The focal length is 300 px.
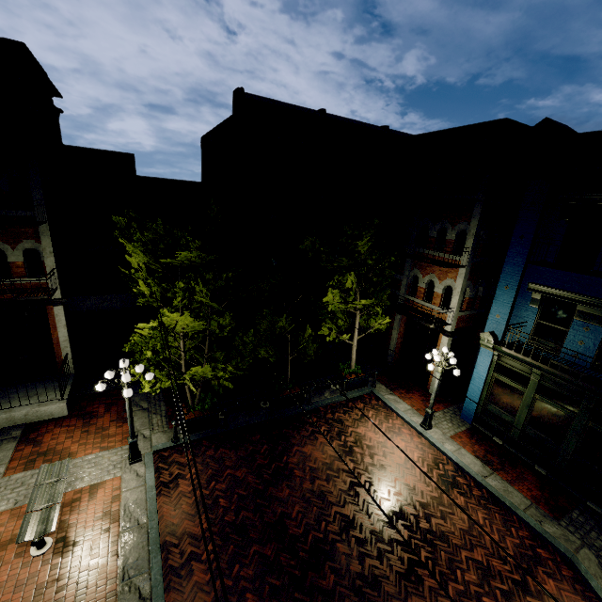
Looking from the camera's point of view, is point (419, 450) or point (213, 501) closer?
point (213, 501)

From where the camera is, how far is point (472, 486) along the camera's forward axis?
10.1 m

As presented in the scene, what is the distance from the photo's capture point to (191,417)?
36.3ft

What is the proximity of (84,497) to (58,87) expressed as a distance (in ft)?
361

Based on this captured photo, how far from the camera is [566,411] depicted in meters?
10.0

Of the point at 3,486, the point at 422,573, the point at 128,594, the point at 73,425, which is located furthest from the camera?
the point at 73,425

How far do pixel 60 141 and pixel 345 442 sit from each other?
19594mm

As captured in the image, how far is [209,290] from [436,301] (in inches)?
414

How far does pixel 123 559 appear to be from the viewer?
722 cm

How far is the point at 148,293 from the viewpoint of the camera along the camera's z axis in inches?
374

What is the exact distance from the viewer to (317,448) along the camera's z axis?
11156mm

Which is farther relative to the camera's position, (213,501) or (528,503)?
(528,503)

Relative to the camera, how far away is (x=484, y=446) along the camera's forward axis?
11.8 metres

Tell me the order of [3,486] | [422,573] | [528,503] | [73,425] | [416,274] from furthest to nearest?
[416,274] → [73,425] → [528,503] → [3,486] → [422,573]

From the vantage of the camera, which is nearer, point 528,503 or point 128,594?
point 128,594

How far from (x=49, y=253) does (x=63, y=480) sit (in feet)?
26.6

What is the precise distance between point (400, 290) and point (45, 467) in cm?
1573

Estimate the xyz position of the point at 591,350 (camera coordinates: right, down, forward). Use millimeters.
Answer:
(9113, 1551, 9453)

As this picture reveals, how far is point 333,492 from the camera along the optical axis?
949 cm

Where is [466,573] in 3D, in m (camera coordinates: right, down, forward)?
(4.19, 6.92, 7.64)

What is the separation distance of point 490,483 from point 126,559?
1096 centimetres

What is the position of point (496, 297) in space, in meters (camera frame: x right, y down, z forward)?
(7.53, -0.13, 11.62)

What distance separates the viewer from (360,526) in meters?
8.56
